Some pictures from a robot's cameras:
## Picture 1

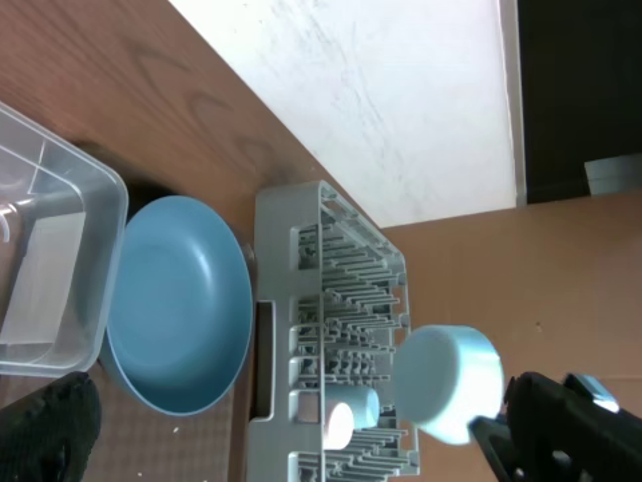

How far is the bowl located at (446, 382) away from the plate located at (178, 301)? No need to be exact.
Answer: Approximately 28 centimetres
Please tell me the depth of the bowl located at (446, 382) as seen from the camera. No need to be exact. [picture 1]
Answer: Approximately 41 centimetres
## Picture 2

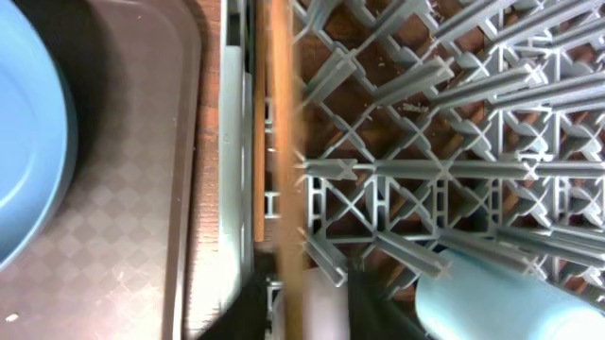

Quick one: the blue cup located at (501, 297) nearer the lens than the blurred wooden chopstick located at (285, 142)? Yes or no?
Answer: No
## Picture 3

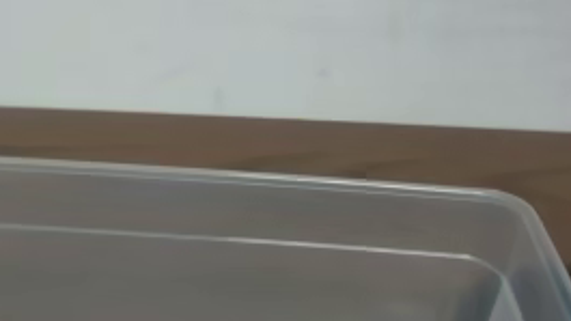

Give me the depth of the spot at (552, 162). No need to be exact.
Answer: Approximately 57 centimetres
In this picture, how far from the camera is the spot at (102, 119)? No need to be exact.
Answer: Approximately 61 centimetres
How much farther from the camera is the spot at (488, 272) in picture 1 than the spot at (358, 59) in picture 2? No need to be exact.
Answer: 83 centimetres
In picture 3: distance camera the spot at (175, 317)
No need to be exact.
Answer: Approximately 34 centimetres
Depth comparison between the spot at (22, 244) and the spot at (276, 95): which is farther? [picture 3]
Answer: The spot at (276, 95)
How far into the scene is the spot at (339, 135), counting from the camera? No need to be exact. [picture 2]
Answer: Approximately 23 centimetres
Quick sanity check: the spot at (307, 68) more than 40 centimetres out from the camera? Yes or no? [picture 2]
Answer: No
